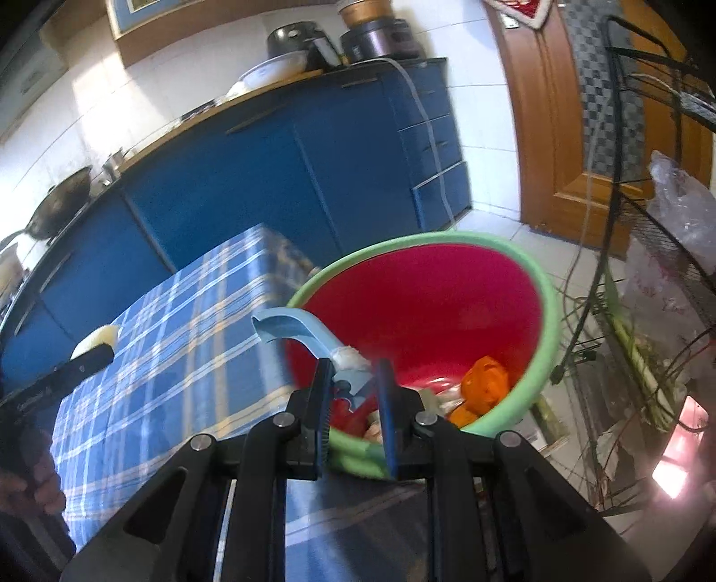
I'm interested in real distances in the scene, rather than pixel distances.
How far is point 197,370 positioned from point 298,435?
0.19m

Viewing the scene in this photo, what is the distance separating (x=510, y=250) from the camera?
0.22 metres

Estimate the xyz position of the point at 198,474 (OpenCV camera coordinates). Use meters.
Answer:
(-0.039, 0.044, 0.049)

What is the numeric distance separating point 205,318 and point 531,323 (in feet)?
1.07

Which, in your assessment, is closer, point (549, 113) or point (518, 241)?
point (549, 113)

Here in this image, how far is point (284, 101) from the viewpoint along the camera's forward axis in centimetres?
59.3

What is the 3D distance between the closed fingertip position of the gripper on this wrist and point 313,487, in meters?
0.07

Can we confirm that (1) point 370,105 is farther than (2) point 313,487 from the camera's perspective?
Yes

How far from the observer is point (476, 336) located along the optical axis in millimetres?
330

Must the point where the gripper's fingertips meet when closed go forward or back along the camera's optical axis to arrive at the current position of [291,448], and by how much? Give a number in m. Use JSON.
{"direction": "back", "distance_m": 0.061}

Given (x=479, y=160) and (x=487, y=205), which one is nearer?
(x=479, y=160)

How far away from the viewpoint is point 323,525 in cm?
9.9

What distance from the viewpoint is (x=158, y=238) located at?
546 millimetres

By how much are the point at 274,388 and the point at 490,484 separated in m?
0.15

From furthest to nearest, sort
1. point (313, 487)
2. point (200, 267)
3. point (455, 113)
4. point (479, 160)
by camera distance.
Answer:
1. point (479, 160)
2. point (455, 113)
3. point (200, 267)
4. point (313, 487)

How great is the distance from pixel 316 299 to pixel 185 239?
1.675 feet

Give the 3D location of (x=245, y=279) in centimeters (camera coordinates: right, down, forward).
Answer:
(-12.9, -2.0, 30.5)

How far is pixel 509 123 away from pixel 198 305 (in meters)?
1.23

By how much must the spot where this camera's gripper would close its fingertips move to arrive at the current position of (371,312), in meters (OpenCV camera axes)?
(0.020, -0.016, 0.217)

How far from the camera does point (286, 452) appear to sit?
66 mm

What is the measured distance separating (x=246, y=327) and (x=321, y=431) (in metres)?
0.18

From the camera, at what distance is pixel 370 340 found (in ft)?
1.19

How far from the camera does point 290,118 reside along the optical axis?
62.8 cm

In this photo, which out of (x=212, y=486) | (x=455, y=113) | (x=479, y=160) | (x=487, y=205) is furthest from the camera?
(x=487, y=205)

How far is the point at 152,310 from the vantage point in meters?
0.36

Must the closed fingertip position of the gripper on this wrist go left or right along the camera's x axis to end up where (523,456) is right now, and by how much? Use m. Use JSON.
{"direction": "right", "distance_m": 0.044}

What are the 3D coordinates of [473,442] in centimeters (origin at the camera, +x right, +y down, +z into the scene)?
(3.5, 4.3, 6.7)
